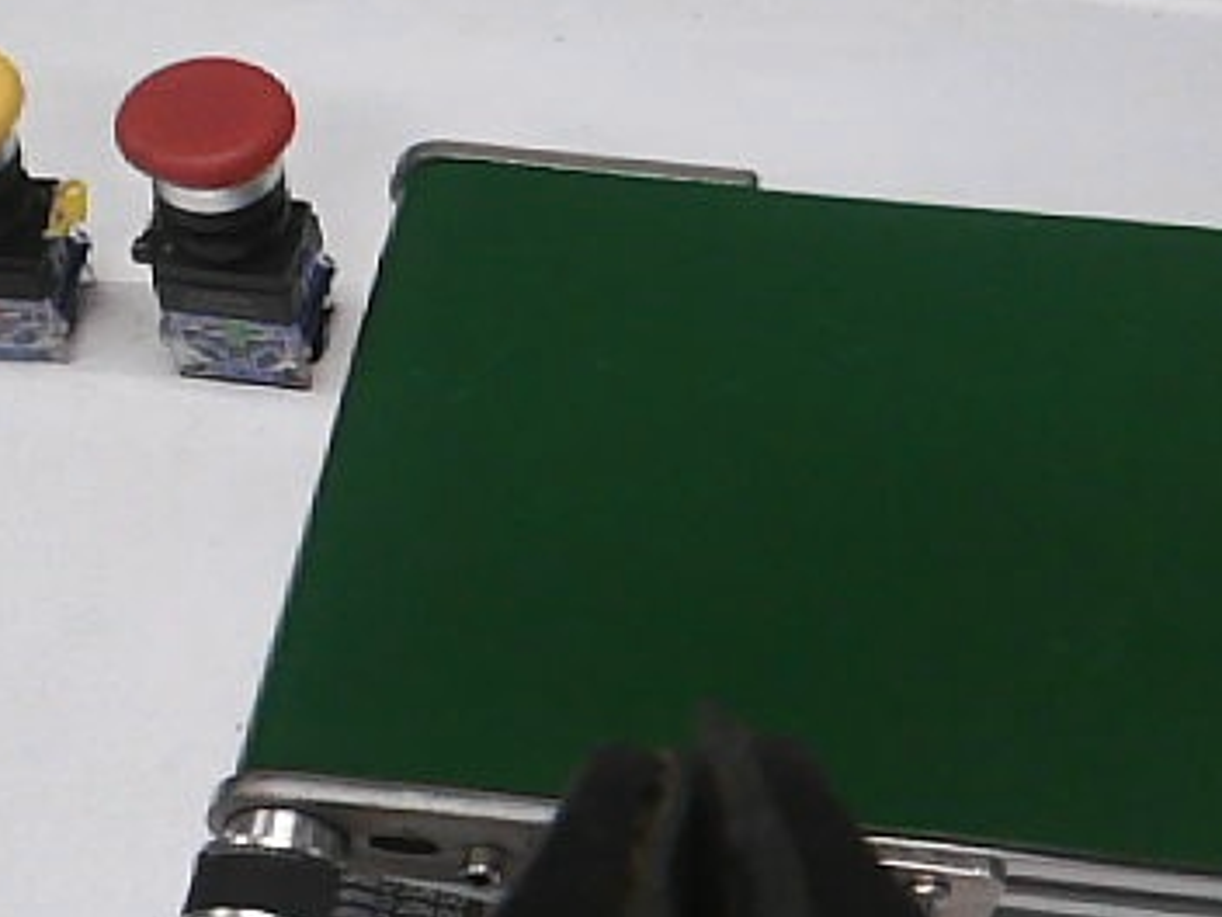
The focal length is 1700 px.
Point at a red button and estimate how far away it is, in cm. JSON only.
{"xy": [206, 123], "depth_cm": 36.9}
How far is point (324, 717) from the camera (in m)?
0.291
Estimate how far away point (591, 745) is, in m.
0.289
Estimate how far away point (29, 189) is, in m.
0.399
